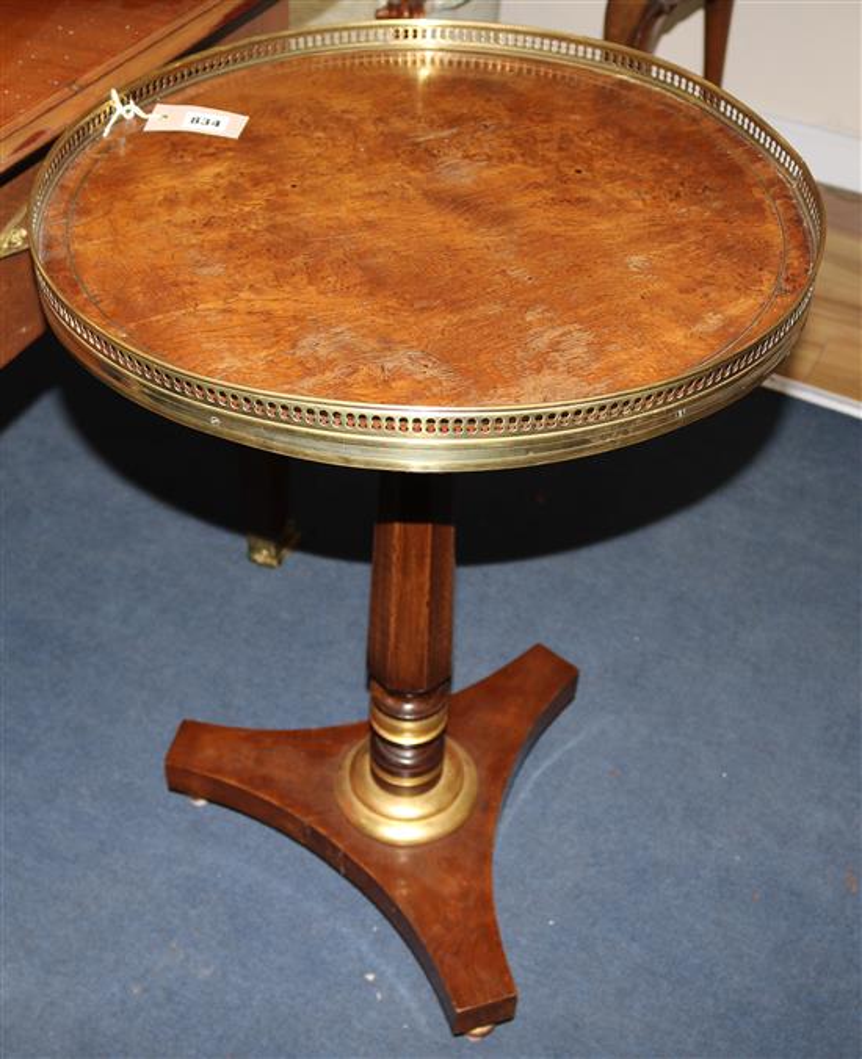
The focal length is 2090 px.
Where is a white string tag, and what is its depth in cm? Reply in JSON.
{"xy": [196, 121], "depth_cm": 148.2}
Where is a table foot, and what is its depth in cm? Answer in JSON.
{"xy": [386, 871], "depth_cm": 159.4}
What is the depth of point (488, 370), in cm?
126.1
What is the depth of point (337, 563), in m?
1.919
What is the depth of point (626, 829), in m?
1.688
